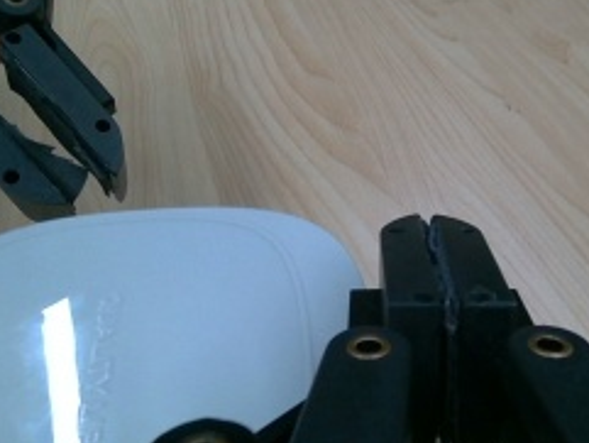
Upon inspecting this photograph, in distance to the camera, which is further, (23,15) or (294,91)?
(294,91)

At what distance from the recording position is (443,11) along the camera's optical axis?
0.382 meters

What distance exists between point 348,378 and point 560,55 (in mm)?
361

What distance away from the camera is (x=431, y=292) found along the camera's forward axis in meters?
0.077

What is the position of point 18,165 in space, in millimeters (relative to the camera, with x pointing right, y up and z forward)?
(-62, 13, 133)

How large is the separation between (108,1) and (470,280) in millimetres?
395

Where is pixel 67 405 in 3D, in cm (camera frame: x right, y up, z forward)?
(-4.2, -3.5, 10.8)

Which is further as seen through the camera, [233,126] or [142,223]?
[233,126]

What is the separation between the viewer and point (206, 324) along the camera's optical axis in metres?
0.115

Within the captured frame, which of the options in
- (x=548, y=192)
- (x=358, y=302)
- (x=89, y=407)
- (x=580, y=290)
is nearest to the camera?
(x=358, y=302)

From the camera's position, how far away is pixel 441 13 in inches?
14.99

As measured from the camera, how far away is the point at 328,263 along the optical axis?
110mm

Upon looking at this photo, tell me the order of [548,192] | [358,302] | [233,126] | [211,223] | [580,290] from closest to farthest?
[358,302] → [211,223] → [580,290] → [548,192] → [233,126]

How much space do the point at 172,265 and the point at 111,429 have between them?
0.115ft

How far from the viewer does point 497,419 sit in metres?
0.073

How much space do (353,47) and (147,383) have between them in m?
0.298

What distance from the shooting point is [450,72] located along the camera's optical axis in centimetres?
33.8

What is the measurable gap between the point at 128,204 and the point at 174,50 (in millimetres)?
132

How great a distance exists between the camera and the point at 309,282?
0.106m

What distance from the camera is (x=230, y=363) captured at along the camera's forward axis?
0.103 metres

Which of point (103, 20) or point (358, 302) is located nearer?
point (358, 302)

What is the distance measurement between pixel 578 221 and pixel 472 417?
0.222 metres

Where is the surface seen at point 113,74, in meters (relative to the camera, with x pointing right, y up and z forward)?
(-0.109, 0.091, 0.350)
